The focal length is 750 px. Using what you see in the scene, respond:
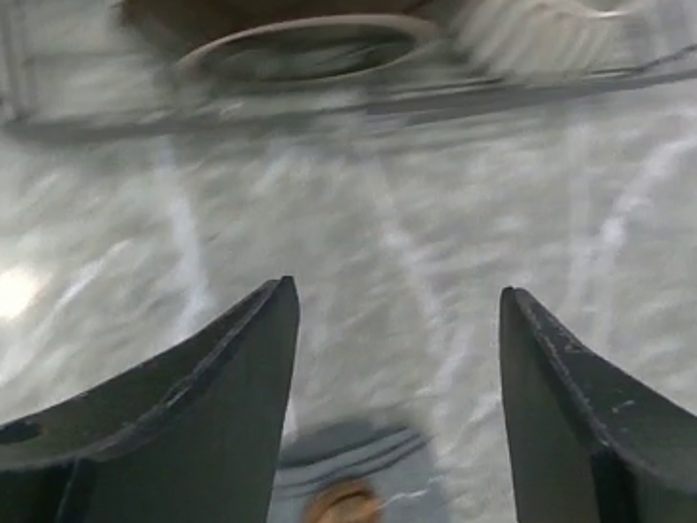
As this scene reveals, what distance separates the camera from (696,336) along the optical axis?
0.493 metres

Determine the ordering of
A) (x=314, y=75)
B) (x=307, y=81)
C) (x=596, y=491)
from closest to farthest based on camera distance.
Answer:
(x=596, y=491) < (x=314, y=75) < (x=307, y=81)

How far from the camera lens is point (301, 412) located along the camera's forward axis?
405 millimetres

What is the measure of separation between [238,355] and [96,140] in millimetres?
299

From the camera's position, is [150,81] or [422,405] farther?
[422,405]

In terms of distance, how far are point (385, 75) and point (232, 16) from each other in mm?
164

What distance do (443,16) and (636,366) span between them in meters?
0.276

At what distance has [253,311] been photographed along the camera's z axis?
0.127 m

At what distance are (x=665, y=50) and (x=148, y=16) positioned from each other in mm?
369

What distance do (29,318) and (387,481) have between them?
0.615ft

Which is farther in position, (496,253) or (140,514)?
(496,253)

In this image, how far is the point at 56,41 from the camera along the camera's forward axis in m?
0.373

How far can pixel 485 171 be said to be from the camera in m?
0.447

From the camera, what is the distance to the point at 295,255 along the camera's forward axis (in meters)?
0.408

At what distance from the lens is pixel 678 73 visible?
1.639ft

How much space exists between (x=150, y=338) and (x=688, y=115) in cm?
38.3

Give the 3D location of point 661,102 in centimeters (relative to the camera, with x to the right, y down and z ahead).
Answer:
(21.7, -11.0, 49.4)

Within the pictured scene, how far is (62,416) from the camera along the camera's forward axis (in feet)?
0.284

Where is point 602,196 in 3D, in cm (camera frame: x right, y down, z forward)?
(16.5, -4.2, 47.3)

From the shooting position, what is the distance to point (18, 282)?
36.5 centimetres

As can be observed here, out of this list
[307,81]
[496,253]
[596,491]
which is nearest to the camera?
[596,491]

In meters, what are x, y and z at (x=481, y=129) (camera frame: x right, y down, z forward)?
(0.081, -0.080, 0.447)
